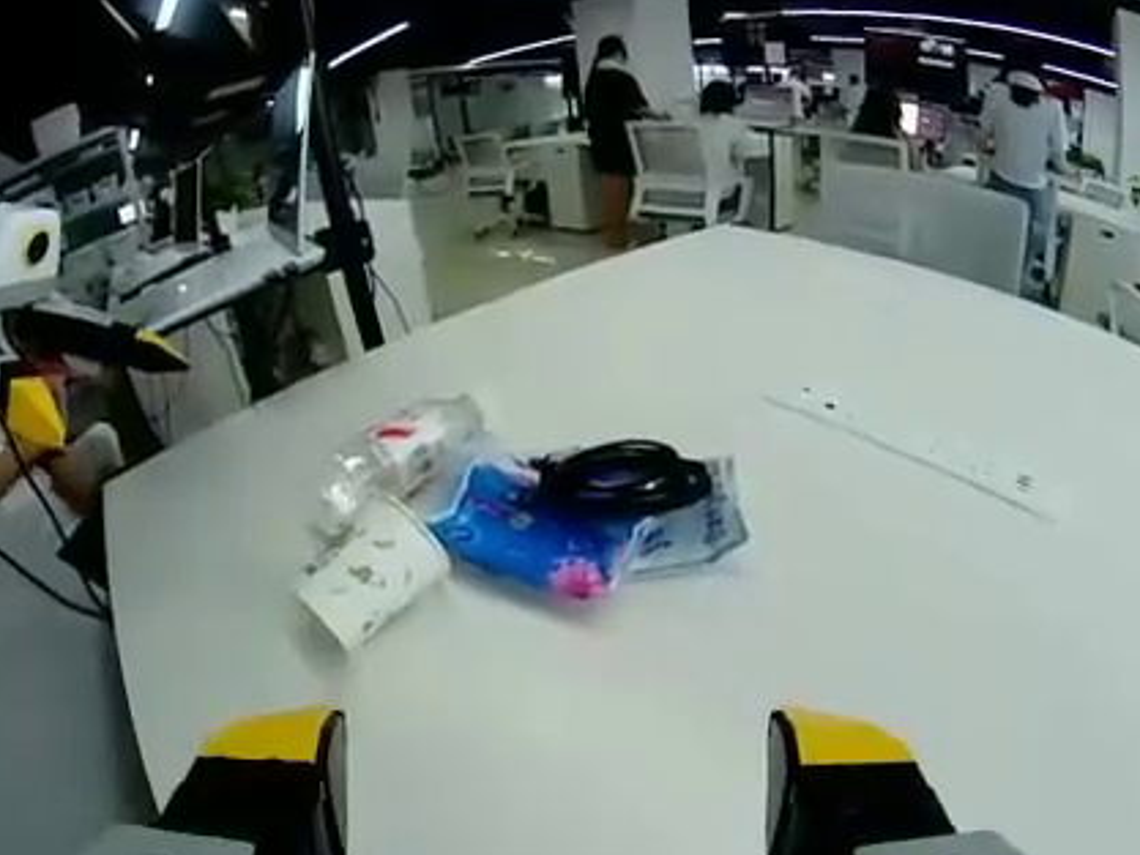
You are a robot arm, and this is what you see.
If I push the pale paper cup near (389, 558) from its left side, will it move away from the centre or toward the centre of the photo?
toward the centre

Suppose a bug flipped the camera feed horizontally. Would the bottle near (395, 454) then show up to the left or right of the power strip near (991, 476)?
right

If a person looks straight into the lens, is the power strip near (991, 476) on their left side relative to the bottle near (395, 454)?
yes

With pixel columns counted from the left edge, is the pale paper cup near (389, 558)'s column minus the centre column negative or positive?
negative

